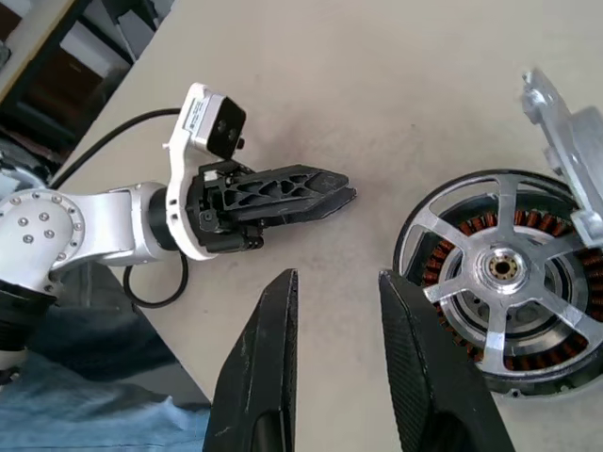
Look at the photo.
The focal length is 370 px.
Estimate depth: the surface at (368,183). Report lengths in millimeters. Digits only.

253

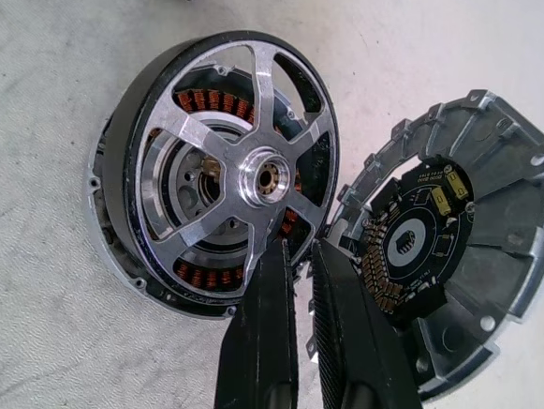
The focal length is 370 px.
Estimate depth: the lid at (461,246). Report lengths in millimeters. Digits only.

100

